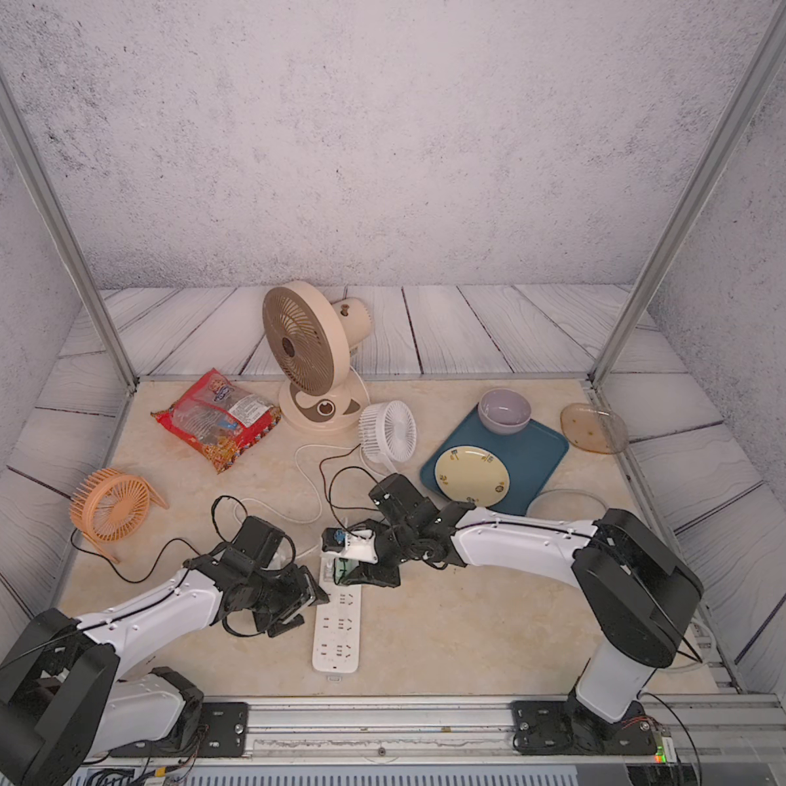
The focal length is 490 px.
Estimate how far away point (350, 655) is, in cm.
79.2
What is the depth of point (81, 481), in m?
0.890
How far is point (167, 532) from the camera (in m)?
0.962
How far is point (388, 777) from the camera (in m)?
0.710
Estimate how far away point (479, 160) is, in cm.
88.4
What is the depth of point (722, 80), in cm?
79.1
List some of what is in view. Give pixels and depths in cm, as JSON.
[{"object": "red snack bag", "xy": [220, 417], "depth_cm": 107.7}, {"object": "beige desk fan", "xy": [310, 340], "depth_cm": 93.3}, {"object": "lilac ceramic bowl", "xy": [501, 411], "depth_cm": 111.8}, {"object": "small white fan", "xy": [388, 431], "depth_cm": 98.5}, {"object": "small orange fan", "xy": [105, 505], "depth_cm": 88.2}, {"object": "teal plastic tray", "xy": [533, 454], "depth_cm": 107.6}]
